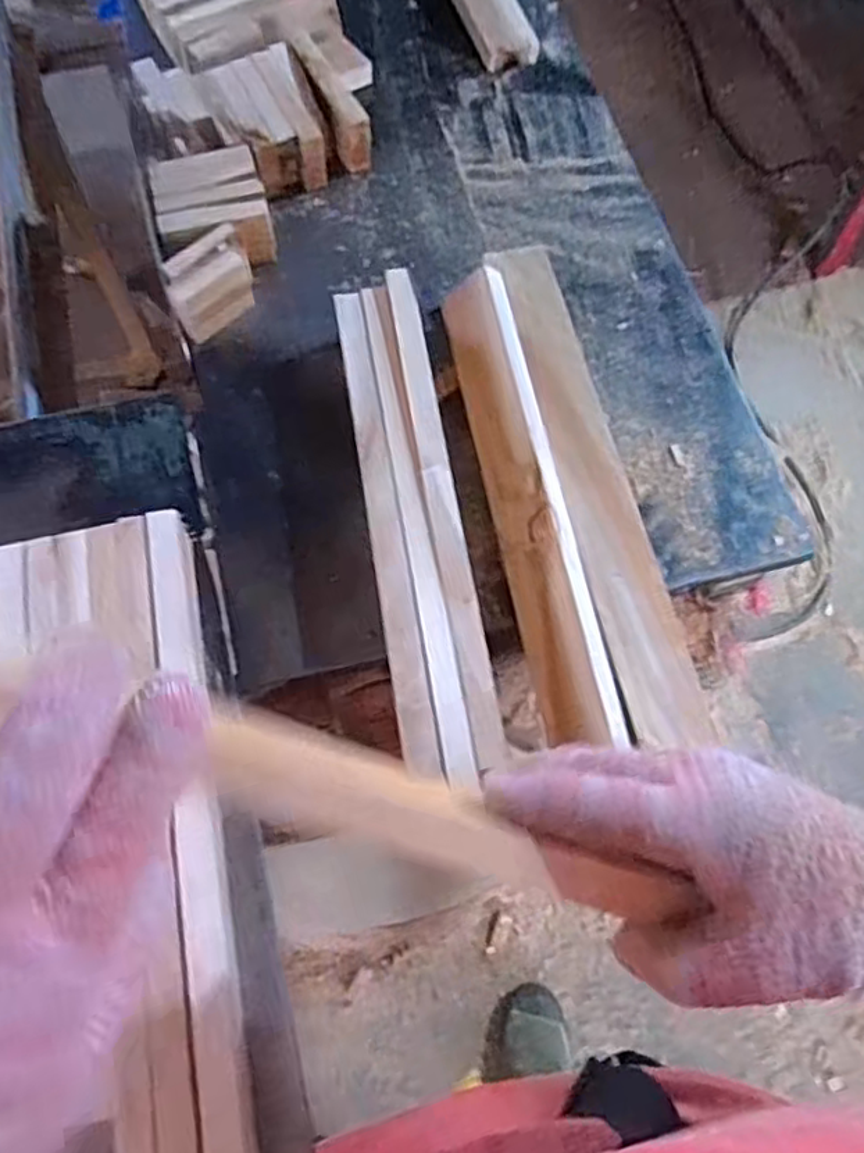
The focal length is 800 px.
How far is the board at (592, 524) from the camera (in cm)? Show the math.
Endpoints: (501, 253), (678, 745)
True size ≈ 35.9 cm
Size in pixels = √((678 − 501)² + (745 − 253)²) = 523 px
Depth = focal length × true size / size in pixels = 800 × 35.9 / 523 = 54.9 cm
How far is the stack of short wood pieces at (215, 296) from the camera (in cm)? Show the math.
Endpoints: (177, 317), (251, 269)
True size ≈ 6.8 cm
Size in pixels = √((251 − 177)² + (317 − 269)²) = 88 px
Depth = focal length × true size / size in pixels = 800 × 6.8 / 88 = 61.8 cm
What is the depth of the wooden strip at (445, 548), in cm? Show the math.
Endpoints: (390, 270), (497, 765)
True size ≈ 33.5 cm
Size in pixels = √((497 − 390)² + (765 − 270)²) = 506 px
Depth = focal length × true size / size in pixels = 800 × 33.5 / 506 = 53.0 cm
